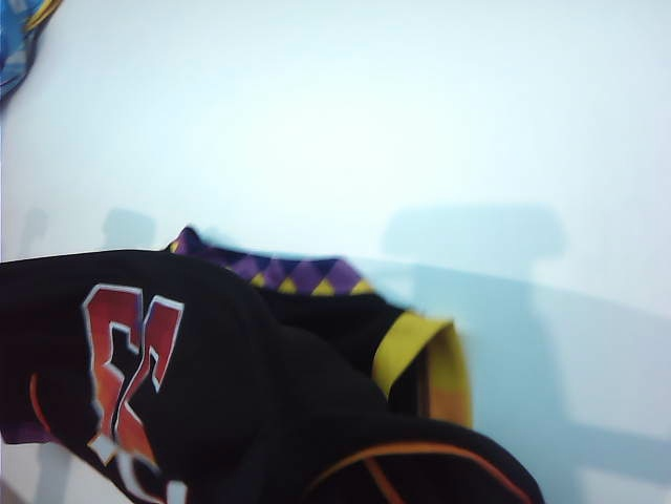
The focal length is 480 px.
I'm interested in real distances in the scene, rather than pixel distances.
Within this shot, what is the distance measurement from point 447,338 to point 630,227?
0.09m

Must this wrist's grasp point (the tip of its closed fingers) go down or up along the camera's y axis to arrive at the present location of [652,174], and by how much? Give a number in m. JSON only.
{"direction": "up", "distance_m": 0.069}

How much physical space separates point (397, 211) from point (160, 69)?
12.30 inches

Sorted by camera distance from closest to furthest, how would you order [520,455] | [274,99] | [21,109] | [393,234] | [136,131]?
[520,455] → [393,234] → [274,99] → [136,131] → [21,109]

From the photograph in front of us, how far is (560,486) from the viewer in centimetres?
20.0

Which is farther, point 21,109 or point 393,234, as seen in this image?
point 21,109

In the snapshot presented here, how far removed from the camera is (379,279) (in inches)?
10.64

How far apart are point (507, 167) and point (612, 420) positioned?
0.400 feet

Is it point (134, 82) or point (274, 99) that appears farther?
point (134, 82)

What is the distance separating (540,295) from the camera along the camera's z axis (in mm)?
219

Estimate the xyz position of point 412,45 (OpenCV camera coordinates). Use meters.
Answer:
(0.043, -0.123, 0.289)

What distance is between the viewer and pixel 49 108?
0.60 m

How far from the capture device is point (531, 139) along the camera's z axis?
0.772 ft

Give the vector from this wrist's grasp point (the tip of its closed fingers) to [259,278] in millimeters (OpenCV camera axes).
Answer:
(-44, -19, 214)

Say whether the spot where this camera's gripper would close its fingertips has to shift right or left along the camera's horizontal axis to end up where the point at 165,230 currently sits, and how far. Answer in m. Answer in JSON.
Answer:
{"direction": "left", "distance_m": 0.139}

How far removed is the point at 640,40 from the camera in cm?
21.5

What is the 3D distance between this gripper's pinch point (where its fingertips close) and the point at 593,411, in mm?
155

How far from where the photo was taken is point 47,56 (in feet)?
2.10

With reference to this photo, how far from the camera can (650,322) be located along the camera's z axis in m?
0.19

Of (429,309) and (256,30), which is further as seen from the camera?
(256,30)

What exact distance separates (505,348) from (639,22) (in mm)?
161

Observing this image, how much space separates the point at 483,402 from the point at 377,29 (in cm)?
23.2

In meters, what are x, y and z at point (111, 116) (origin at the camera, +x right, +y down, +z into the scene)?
(-0.238, -0.139, 0.497)

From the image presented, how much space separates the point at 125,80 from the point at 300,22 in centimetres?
24.0

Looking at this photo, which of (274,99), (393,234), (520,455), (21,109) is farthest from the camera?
(21,109)

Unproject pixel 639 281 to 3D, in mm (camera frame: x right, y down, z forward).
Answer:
(123, 13, 198)

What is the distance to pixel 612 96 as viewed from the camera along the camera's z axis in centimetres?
21.8
